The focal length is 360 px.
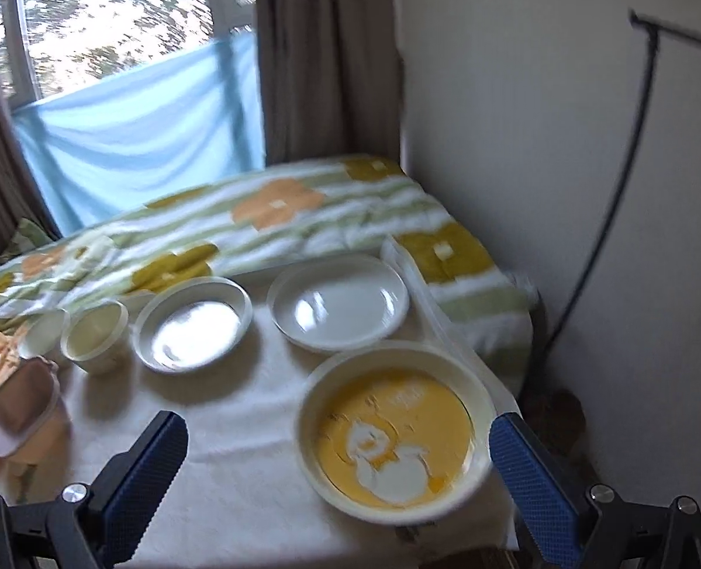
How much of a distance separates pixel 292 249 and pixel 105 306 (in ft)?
1.807

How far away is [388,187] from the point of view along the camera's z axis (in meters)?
1.169

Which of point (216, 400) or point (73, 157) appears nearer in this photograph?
point (216, 400)

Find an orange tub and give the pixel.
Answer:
(26, 412)

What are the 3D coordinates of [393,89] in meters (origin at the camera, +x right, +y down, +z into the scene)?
(0.208, -0.920, 1.498)

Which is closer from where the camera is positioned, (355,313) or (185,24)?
(355,313)

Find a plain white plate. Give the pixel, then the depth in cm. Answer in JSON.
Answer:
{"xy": [339, 301], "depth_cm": 51.3}

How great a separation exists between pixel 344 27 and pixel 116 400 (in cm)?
162.9

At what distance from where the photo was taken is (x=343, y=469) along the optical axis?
31.7 cm

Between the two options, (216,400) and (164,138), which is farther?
(164,138)

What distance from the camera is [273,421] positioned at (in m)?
0.373

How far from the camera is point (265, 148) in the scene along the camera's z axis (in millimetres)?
1485

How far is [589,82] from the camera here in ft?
1.804

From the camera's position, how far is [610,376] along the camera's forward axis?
650mm

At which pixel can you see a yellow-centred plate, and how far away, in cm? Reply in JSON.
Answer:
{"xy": [394, 436], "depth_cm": 34.4}

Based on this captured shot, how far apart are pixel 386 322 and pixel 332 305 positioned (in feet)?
0.270

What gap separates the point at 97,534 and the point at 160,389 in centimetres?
41.2

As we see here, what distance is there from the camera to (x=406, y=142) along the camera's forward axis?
161.5 centimetres

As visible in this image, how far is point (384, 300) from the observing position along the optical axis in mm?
509

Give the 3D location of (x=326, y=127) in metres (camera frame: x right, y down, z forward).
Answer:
(-0.108, -0.751, 1.595)

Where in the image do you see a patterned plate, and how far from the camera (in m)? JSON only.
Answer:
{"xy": [193, 322], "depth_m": 0.496}
